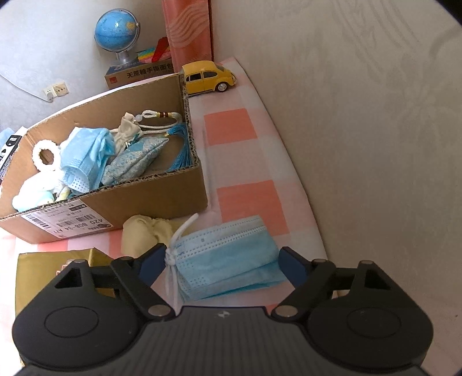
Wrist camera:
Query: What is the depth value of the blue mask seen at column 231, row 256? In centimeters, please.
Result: 14.7 cm
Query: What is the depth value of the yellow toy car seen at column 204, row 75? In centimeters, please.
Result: 26.9 cm
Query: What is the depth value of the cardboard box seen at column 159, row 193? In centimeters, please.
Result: 15.5 cm
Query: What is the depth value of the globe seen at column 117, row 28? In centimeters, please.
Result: 60.3 cm
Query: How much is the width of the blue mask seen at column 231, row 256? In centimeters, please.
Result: 4.9 cm
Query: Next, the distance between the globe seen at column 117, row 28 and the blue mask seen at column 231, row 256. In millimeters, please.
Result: 985 mm
